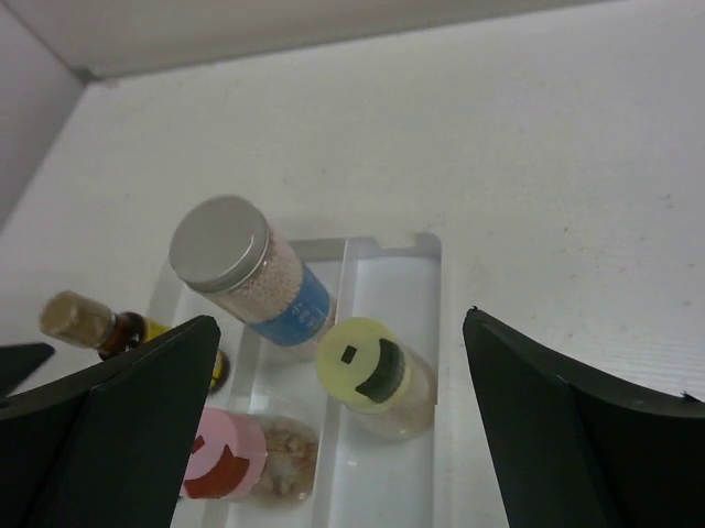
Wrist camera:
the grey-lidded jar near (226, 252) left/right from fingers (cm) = 6.4 left
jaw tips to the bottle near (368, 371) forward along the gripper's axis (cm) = 2.0
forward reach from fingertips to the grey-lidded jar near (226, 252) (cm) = 7.8
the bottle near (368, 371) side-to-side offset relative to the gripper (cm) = 1.2 right
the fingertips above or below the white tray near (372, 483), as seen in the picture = above
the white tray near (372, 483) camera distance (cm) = 29.9
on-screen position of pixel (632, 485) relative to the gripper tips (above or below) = below
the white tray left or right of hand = right
